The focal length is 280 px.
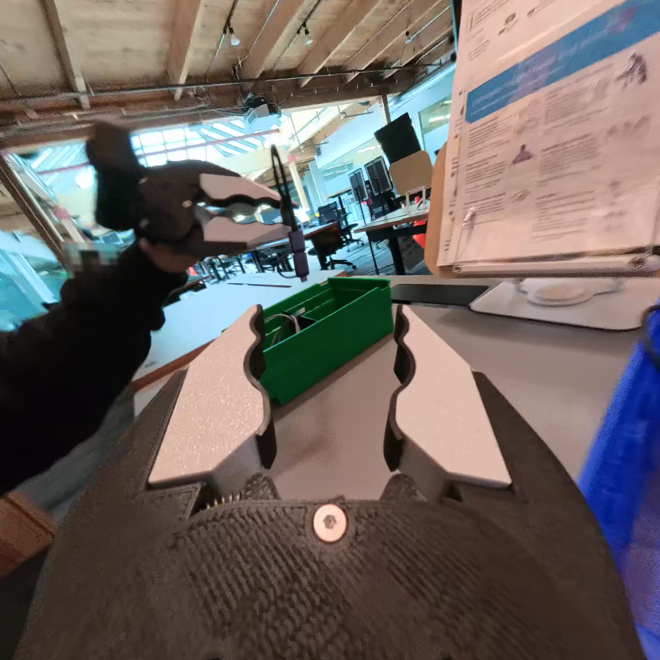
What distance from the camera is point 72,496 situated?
1.588m

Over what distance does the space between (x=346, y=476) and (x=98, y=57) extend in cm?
552.7

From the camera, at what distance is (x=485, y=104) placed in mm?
413

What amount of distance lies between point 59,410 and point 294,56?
668.3 centimetres

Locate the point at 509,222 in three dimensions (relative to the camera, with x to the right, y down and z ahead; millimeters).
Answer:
(251, -151, 387)

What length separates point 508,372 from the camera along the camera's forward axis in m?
0.349

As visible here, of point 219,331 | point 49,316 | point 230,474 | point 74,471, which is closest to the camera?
point 230,474

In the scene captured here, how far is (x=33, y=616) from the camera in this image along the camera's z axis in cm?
4.2

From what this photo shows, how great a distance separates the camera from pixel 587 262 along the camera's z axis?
31.3 cm

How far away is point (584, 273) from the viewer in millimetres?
327

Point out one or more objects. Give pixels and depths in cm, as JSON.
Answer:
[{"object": "blue bin", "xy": [628, 446], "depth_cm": 16.9}, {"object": "green bin", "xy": [321, 336], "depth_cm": 44.0}, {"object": "grey table", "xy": [500, 357], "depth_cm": 37.9}]

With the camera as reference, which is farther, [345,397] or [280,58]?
[280,58]

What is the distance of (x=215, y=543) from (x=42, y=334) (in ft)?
1.272

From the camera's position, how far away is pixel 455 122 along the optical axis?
0.448m

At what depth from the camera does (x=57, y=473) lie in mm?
1848

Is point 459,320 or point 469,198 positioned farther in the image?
point 459,320

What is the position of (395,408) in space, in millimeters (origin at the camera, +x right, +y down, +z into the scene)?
(18, 22, 77)

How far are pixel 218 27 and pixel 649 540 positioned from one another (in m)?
5.647
